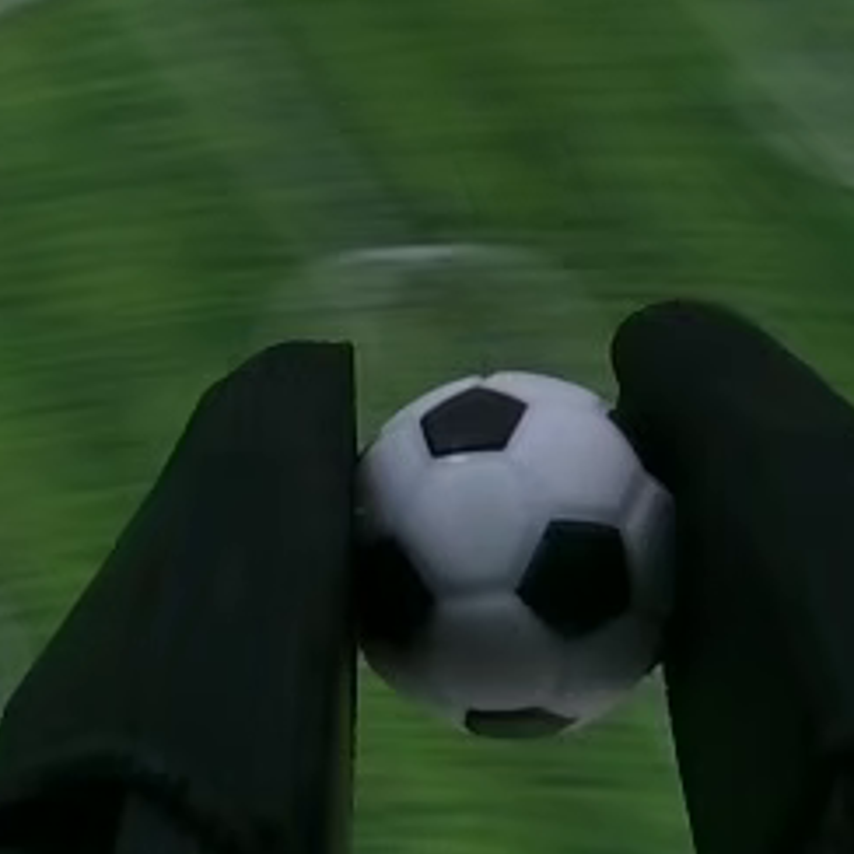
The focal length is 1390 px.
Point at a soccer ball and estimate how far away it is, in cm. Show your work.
Pixel: (509, 505)
Edges: (512, 376), (512, 736)
Span in the image = 736 - 376 = 360 px
Real span ≈ 2.2 cm
Depth = focal length * real span / span in the image = 1390 * 2.2 / 360 = 8.5 cm
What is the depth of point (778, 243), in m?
0.193
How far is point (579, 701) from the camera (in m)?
0.083
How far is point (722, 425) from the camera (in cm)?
8.1
